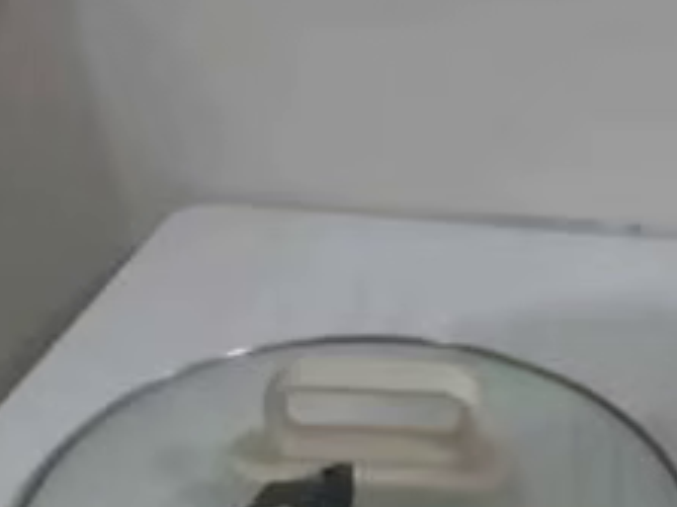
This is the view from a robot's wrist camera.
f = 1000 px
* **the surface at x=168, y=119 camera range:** 0.752 m.
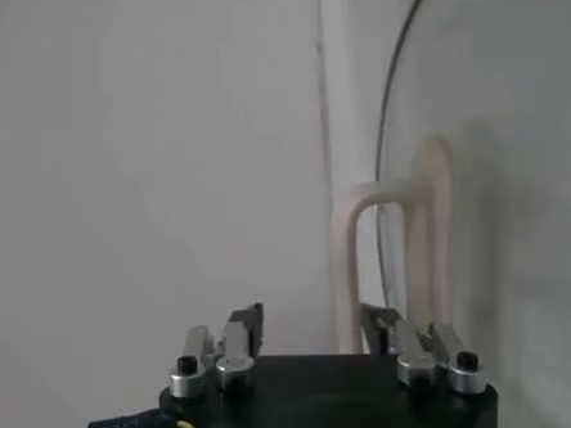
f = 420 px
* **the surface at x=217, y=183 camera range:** 0.508 m.
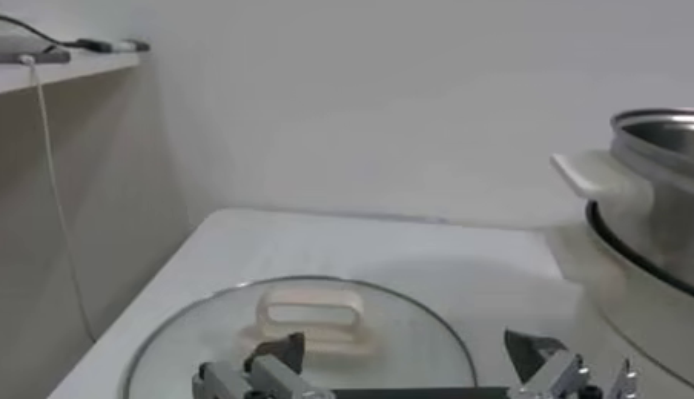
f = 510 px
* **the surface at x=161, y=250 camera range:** 0.795 m.
